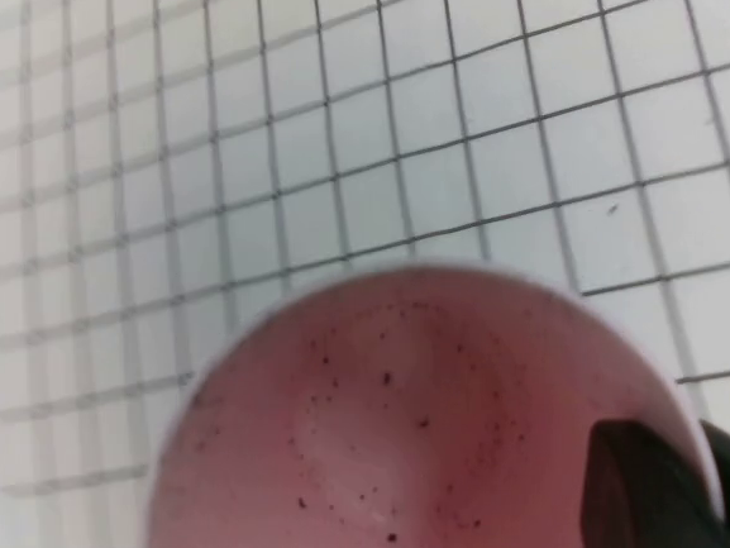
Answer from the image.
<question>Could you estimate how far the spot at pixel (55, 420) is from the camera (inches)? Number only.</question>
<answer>17</answer>
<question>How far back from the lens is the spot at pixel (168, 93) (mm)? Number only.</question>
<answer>448</answer>
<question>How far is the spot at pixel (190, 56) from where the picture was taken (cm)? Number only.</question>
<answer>44</answer>
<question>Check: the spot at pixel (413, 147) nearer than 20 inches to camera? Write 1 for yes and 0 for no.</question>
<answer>1</answer>
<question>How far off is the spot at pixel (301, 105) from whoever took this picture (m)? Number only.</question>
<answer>0.41</answer>
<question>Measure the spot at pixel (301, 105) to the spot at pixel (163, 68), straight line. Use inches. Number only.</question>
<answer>4</answer>
